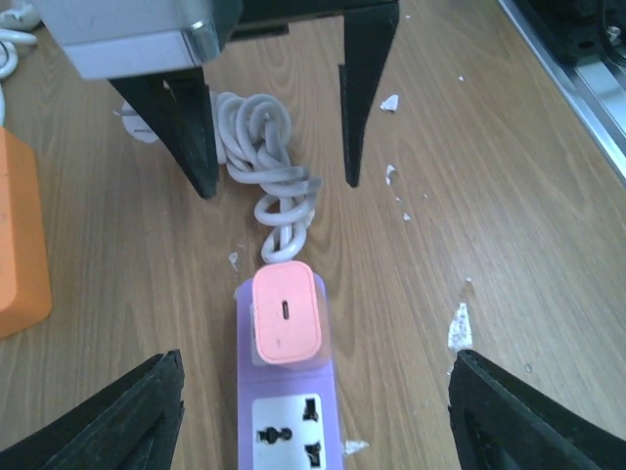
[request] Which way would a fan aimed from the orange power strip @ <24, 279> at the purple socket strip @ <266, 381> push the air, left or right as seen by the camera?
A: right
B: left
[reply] A
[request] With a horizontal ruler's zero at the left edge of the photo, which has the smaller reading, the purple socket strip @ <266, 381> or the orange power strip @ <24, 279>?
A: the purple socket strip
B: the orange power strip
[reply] B
